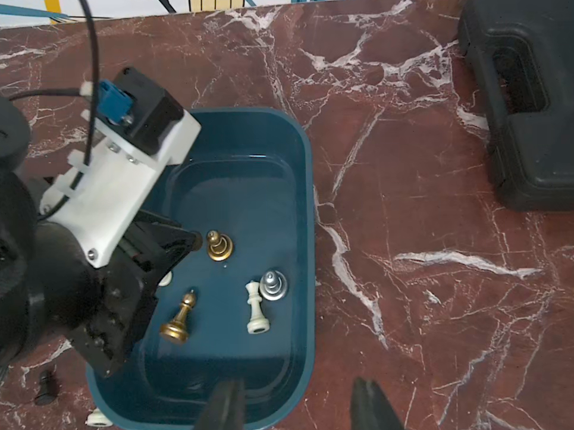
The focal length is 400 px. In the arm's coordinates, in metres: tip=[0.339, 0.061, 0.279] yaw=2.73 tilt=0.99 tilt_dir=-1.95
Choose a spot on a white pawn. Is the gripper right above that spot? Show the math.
White pawn: pixel (258, 324)
Spot straight below the gripper: (307, 416)
Offset right in the image ≈ -0.042 m
Offset up in the image ≈ 0.063 m
Image right, in the arm's axes = (cos(yaw), sin(yaw)) = (cos(2.73), sin(2.73)) = (-0.916, 0.400)
Image up, in the arm's axes = (-sin(yaw), cos(yaw)) = (-0.400, -0.916)
Move = offset right × image right + offset up × image up = -0.042 × (-0.916, 0.400) + 0.063 × (-0.400, -0.916) = (0.013, -0.075) m
Goal = tip + move = (0.339, 0.061) + (0.013, -0.075) = (0.352, -0.014) m
Distance to move = √(0.013² + (-0.075)²) = 0.076 m
Lined up (within 0.02 m)? 0.076 ≥ 0.02, so no
